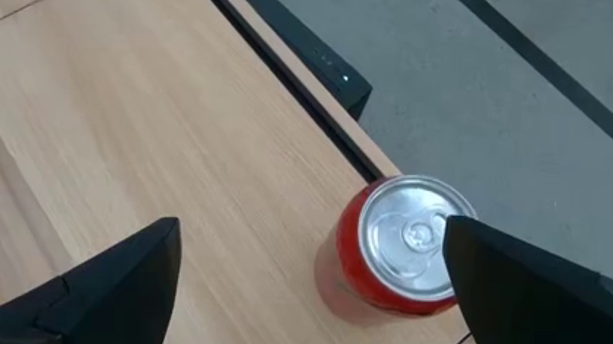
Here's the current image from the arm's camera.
Give me the range from the camera to the spot at x=539, y=45. Reply in plain English.
Its depth is about 4.9 feet.
The spot at x=518, y=190 is how far from the camera? Reply in plain English.
About 4.3 feet.
Does the camera see the spot at x=491, y=63 from a shorter distance than the spot at x=143, y=21?
No
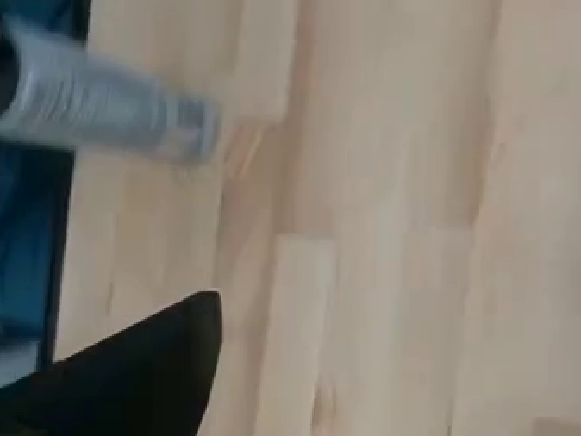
Give me the range from the camera to the spot at x=56, y=269. Reply in plain English.
Its depth is about 1.6 feet.
The spot at x=143, y=133 is how far from the camera? Reply in plain English.
About 1.2 feet.
Does the camera see the spot at x=228, y=9 from a shorter distance than the spot at x=438, y=416?
No
